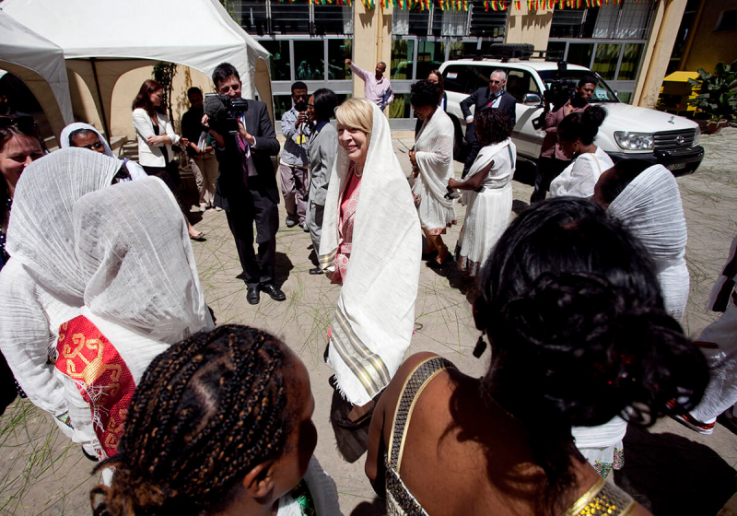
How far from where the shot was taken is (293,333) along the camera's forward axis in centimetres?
357

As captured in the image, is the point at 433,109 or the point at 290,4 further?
the point at 290,4

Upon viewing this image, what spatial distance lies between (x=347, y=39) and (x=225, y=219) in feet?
24.7

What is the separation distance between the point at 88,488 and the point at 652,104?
18162mm

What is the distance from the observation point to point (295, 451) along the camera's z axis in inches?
37.0

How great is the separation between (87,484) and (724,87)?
58.0ft

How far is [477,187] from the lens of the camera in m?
3.89

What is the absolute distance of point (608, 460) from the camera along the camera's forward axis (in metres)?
1.63

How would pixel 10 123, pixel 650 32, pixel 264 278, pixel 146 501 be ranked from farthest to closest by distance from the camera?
pixel 650 32 > pixel 264 278 > pixel 10 123 > pixel 146 501

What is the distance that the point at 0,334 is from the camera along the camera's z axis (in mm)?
1560

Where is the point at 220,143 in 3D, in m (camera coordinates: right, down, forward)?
(-1.27, -0.99, 3.37)

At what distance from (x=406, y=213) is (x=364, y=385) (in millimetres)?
1019

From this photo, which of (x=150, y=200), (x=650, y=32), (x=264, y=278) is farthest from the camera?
(x=650, y=32)

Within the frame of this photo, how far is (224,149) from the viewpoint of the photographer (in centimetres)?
340

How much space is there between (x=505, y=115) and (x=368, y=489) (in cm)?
331

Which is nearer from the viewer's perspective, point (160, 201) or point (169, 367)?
point (169, 367)

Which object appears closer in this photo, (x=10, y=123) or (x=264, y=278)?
(x=10, y=123)

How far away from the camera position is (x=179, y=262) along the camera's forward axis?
5.13 feet

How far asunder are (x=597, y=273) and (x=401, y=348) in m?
1.55

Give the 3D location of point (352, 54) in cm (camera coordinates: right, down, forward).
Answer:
(-45, -570, 1098)

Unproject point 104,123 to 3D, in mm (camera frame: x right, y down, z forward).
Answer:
(-5285, -2684, 7840)

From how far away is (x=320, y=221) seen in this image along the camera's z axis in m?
4.58

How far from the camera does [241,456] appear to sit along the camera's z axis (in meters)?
0.82
